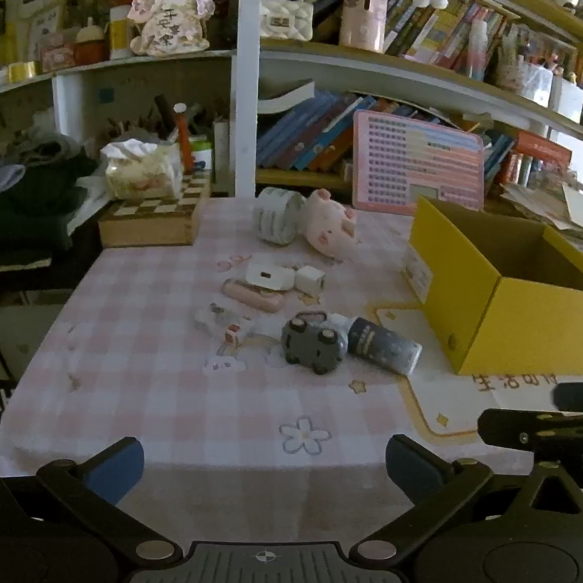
Question: Camera-wise, the tape roll or the pink-checked desk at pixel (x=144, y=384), which is closer? Format: JSON
Answer: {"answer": "pink-checked desk"}

Question: What's the span of the dark bottle along its longest direction? Use cm. Format: JSON
Answer: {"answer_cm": 7.2}

Question: I'd like the distance from the camera to the pink piggy bank. Use cm. Format: JSON
Answer: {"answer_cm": 49.5}

Question: Depth-wise, which is further back, the white charger or the grey toy car? Format: JSON
Answer: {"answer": "white charger"}

Question: What's the distance to the dark bottle from the camera position? Use cm. Format: JSON
Answer: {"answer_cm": 34.5}

